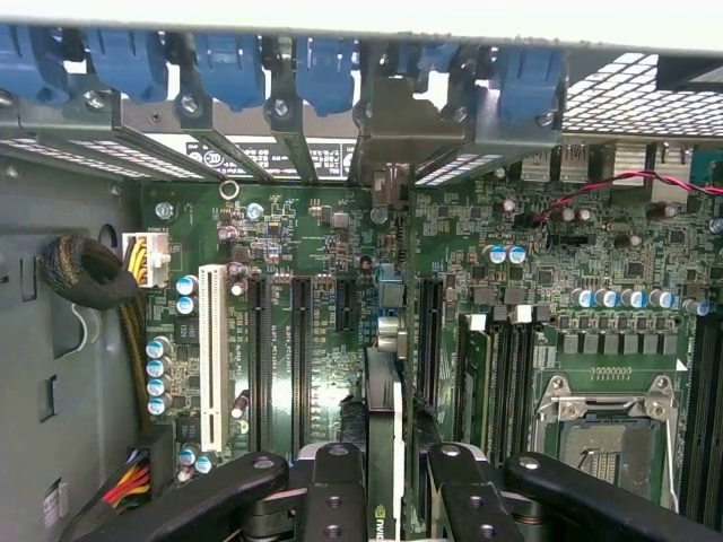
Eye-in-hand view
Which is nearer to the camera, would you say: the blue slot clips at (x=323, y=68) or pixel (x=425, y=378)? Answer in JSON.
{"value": "blue slot clips at (x=323, y=68)"}
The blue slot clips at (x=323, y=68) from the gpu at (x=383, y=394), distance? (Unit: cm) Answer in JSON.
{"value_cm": 9.7}
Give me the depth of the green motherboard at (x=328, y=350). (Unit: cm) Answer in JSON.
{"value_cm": 21.6}
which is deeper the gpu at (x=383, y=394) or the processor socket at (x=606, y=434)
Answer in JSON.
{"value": "processor socket"}
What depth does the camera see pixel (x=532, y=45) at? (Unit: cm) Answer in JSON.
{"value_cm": 6.3}
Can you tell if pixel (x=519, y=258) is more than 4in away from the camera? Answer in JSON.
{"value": true}
